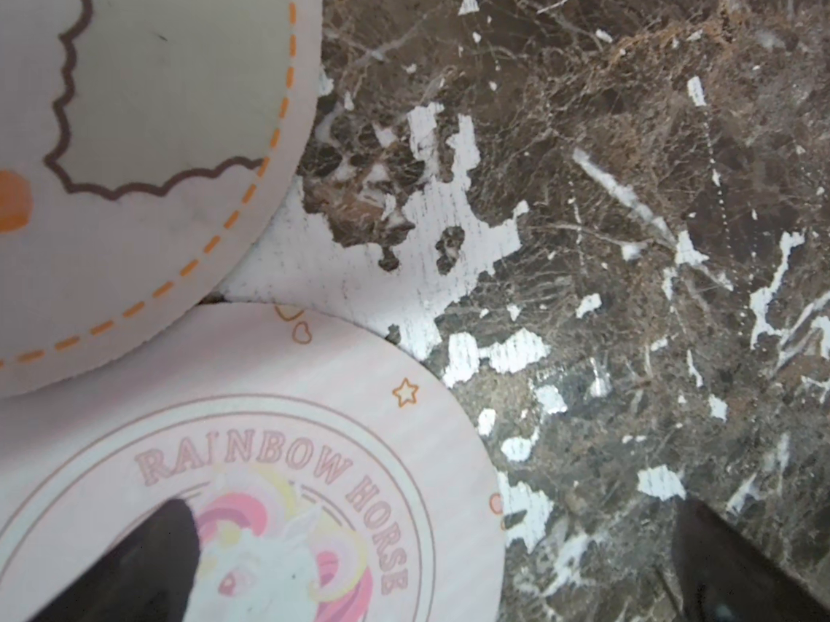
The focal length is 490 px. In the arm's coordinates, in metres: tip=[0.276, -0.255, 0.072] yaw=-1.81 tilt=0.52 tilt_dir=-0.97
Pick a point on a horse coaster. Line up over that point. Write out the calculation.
Horse coaster: at (240, 456)
Going straight down, the gripper lands at: (367, 404)
Gap right in the image ≈ -0.037 m
Gap up in the image ≈ -0.010 m
Image right, in the arm's axes = (cos(yaw), sin(yaw)) = (cos(-1.81), sin(-1.81)) = (-0.237, -0.972)
Image up, in the arm's axes = (-sin(yaw), cos(yaw)) = (0.972, -0.237)
Move = gap right × image right + gap up × image up = -0.037 × (-0.237, -0.972) + (-0.010) × (0.972, -0.237) = (-0.001, 0.038) m
Goal = tip + move = (0.276, -0.255) + (-0.001, 0.038) = (0.275, -0.217) m
Distance to move = √((-0.001)² + 0.038²) = 0.038 m
Lined up to begin with (within 0.02 m)? 0.038 ≥ 0.02, so no
